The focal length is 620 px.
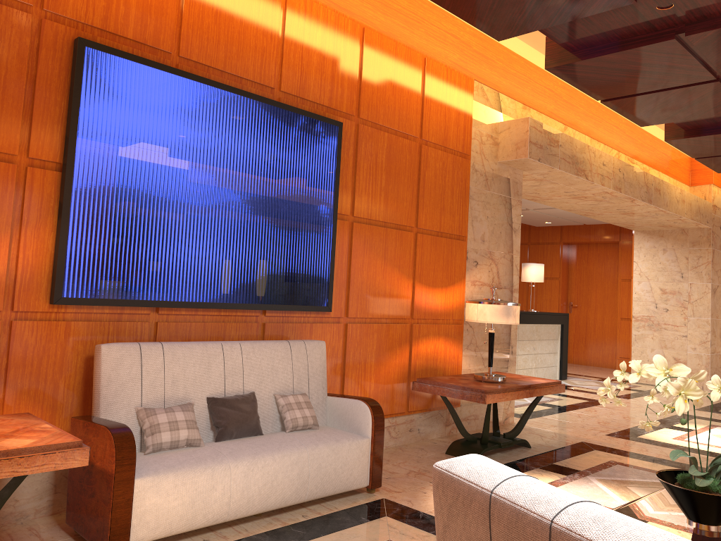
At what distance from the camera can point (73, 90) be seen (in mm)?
3365

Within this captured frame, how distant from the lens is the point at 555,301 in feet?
45.7

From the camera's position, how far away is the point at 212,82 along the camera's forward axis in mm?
3982

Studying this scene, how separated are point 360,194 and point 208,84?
5.07 feet

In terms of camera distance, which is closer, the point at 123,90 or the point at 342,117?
the point at 123,90

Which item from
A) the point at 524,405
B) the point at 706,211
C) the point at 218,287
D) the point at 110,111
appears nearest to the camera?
the point at 110,111

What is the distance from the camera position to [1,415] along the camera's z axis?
117 inches

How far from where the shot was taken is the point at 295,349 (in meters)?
4.16

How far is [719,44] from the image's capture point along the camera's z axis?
466 centimetres

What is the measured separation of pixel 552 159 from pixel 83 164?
15.9ft

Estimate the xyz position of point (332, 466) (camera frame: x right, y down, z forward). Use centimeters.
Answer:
(-17, 132, 373)

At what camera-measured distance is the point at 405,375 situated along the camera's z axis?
537 cm

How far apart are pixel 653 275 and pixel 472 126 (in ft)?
22.2

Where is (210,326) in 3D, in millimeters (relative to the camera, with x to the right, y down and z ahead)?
(-962, 521, 4013)

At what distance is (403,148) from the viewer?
212 inches

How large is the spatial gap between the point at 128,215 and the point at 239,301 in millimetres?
923

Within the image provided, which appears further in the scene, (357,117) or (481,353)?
(481,353)

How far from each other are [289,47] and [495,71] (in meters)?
2.80

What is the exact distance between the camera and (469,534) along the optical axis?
1139 mm

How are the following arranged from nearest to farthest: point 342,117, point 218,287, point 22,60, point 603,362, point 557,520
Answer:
point 557,520 < point 22,60 < point 218,287 < point 342,117 < point 603,362

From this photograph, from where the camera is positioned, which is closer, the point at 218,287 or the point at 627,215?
the point at 218,287

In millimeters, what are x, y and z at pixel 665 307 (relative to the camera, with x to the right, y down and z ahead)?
(5393, 1097, 11049)

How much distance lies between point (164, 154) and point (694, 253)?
9925 millimetres
